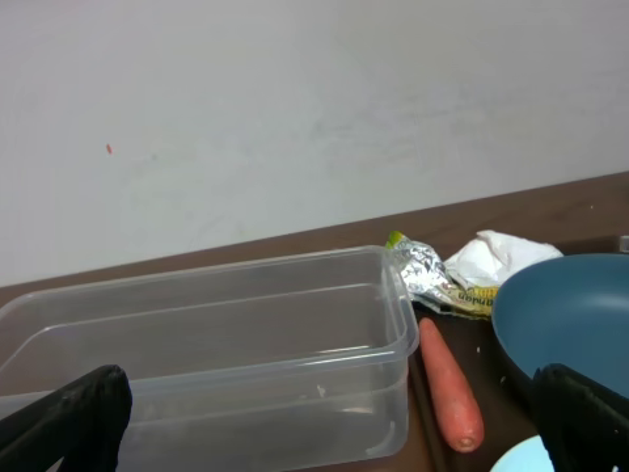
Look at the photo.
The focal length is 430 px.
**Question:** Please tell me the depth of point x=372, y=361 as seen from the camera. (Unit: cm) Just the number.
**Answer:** 23.1

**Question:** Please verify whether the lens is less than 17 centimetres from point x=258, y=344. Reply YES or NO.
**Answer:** NO

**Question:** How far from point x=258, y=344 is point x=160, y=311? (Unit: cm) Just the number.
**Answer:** 8.9

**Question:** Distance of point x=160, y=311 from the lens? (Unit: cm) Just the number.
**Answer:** 36.9

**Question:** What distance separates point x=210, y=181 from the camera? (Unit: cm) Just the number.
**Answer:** 59.6

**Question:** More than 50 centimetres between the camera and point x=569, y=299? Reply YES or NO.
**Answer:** NO

